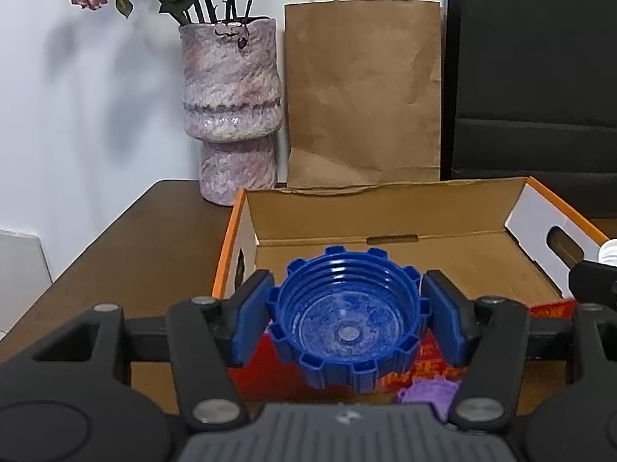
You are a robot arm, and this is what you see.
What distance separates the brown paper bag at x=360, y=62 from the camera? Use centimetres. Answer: 56.8 cm
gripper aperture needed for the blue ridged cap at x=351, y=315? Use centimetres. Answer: 4.7 cm
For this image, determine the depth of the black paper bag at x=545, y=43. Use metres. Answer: 0.497 m
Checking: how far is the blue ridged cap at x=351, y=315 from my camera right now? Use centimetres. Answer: 14.4 cm
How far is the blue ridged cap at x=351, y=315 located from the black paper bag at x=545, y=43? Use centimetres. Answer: 47.1 cm
